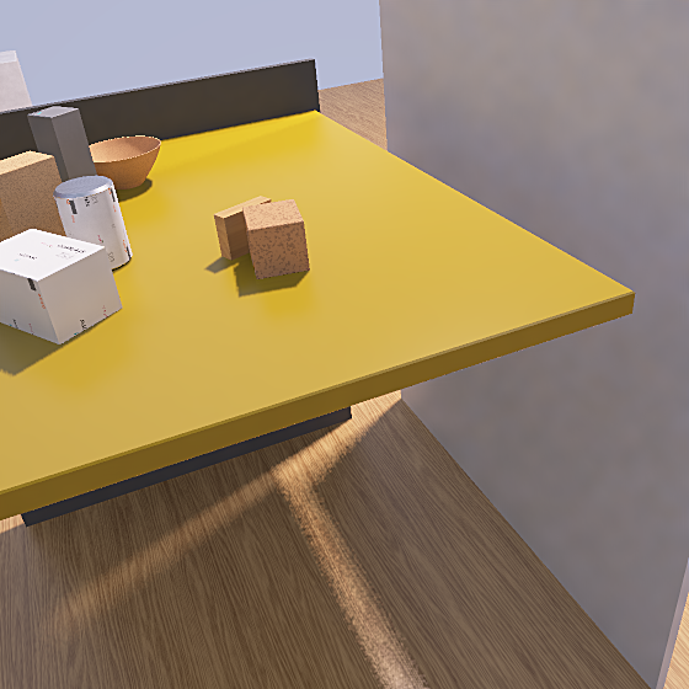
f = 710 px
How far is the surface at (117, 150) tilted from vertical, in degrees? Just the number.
32
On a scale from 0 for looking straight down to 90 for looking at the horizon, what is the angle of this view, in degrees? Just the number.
58
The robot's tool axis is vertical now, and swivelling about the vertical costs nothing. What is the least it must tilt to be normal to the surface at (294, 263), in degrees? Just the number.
90
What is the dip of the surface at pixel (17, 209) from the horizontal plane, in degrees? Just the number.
90
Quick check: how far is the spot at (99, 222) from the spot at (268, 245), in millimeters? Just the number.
224
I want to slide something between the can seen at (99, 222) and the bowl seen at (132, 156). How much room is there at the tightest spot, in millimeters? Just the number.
220
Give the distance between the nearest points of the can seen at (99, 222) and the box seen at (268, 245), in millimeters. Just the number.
162
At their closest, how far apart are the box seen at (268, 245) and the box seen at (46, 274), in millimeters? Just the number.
163
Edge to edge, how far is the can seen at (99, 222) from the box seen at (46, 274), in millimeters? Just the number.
41
